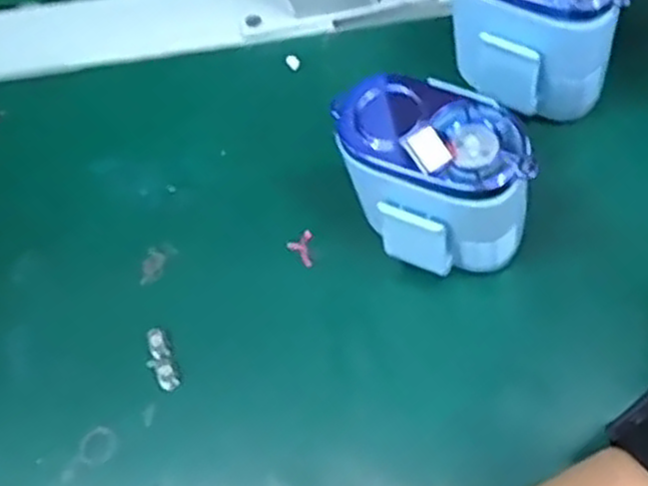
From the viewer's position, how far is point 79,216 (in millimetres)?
371

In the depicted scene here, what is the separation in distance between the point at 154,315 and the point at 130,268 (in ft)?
0.084

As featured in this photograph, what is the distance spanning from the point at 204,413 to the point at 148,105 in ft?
0.493

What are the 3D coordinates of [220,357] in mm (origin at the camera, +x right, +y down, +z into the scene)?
(-41, 46, 338)

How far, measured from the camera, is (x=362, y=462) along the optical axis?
31.8 cm

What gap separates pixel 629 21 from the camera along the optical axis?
0.330 m

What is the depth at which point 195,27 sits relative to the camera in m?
0.397

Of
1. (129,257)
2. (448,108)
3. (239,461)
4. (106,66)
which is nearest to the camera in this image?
(448,108)

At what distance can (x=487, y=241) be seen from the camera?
29.1 cm

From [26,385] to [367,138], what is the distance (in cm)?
18.3

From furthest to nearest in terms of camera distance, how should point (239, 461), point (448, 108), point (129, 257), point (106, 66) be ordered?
point (106, 66) > point (129, 257) > point (239, 461) > point (448, 108)

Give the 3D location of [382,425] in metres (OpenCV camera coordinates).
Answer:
(0.025, 0.073, 0.323)

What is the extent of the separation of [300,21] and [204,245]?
12.2 centimetres

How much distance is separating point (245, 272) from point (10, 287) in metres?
0.103

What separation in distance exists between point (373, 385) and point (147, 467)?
0.092 metres

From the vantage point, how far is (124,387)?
33.9 centimetres

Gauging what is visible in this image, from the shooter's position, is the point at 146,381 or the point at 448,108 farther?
the point at 146,381

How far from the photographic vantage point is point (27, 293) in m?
0.365

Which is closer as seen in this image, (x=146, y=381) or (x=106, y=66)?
(x=146, y=381)

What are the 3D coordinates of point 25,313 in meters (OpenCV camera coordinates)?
(-0.126, 0.029, 0.362)

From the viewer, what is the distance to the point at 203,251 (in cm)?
35.6

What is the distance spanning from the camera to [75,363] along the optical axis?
34.8cm

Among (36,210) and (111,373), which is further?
(36,210)
